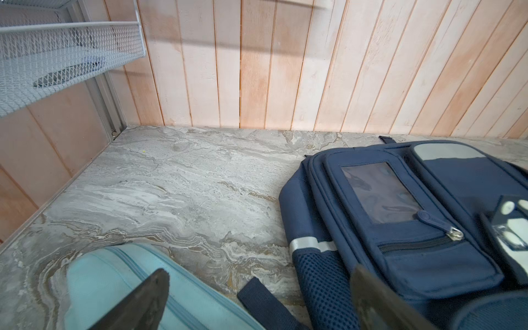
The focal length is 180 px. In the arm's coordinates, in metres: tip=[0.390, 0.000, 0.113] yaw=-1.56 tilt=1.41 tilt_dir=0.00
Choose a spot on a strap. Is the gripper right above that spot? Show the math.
Strap: at (257, 299)
Spot straight below the gripper: below the picture
Error right in the picture ≈ 0.006 m
Error up in the picture ≈ 0.028 m
Picture right, in the arm's axes = (cos(yaw), sin(yaw)) = (cos(-1.56), sin(-1.56)) = (0.011, -1.000)
Picture up, in the arm's axes = (-sin(yaw), cos(yaw)) = (1.000, 0.011)
Move = error right * picture right + error up * picture up = 0.006 * (0.011, -1.000) + 0.028 * (1.000, 0.011) = (0.028, -0.006) m
Goal = tip + move = (0.390, 0.000) + (0.028, -0.006) = (0.418, -0.006) m
Distance to move = sqrt(0.028^2 + (-0.006)^2) = 0.029 m
Lined up (within 0.02 m)? 0.029 >= 0.02, so no
